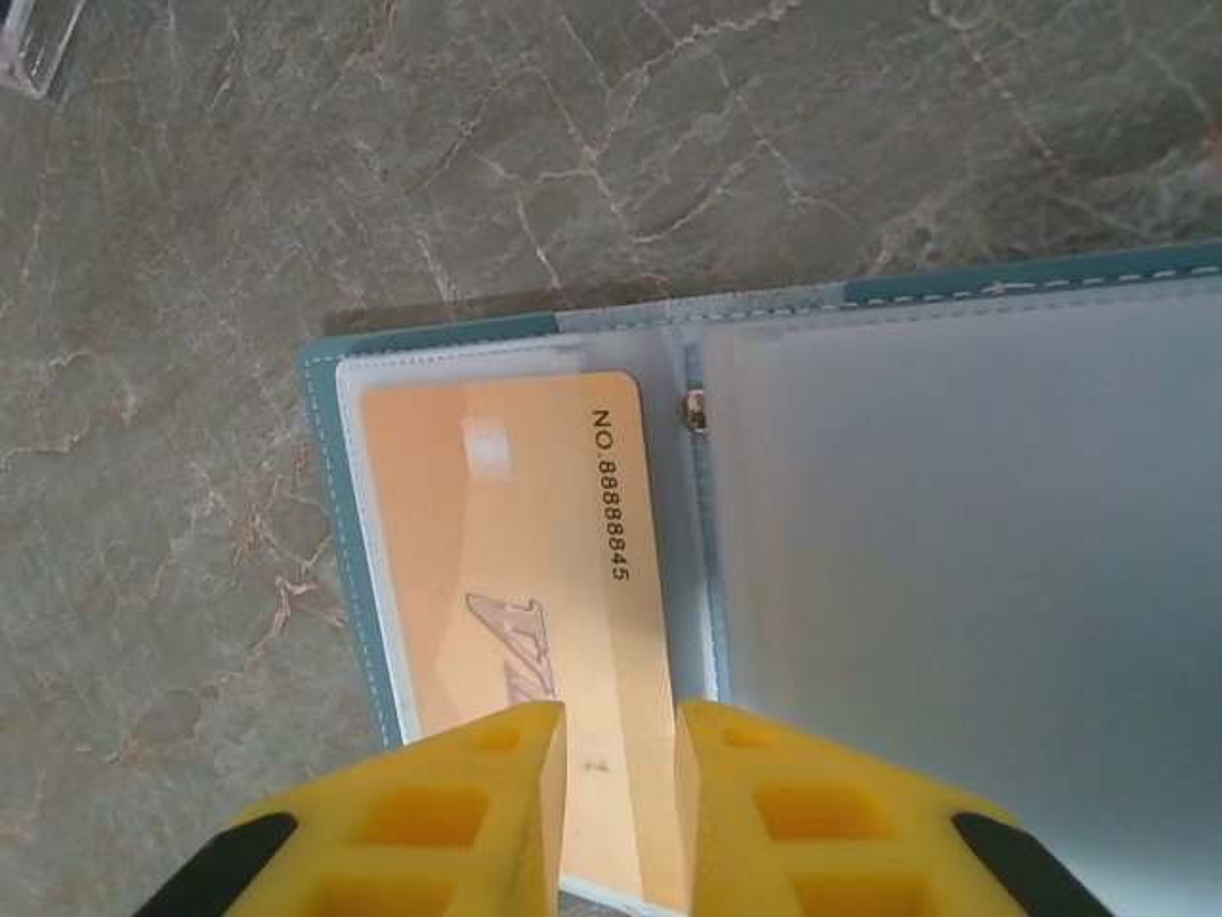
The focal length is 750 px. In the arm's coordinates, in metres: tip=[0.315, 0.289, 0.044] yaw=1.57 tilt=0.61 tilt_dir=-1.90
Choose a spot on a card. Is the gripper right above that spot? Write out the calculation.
Card: pixel (497, 554)
Spot straight below the gripper: (680, 676)
Offset right in the picture ≈ -0.032 m
Offset up in the picture ≈ 0.011 m
Picture right, in the arm's axes = (cos(yaw), sin(yaw)) = (cos(1.57), sin(1.57)) = (0.001, 1.000)
Picture up, in the arm's axes = (-sin(yaw), cos(yaw)) = (-1.000, 0.001)
Move = offset right × picture right + offset up × picture up = -0.032 × (0.001, 1.000) + 0.011 × (-1.000, 0.001) = (-0.011, -0.032) m
New position = tip + move = (0.315, 0.289) + (-0.011, -0.032) = (0.304, 0.257) m
Length of the move = √((-0.011)² + (-0.032)²) = 0.034 m
Lined up (within 0.02 m)? 0.034 ≥ 0.02, so no
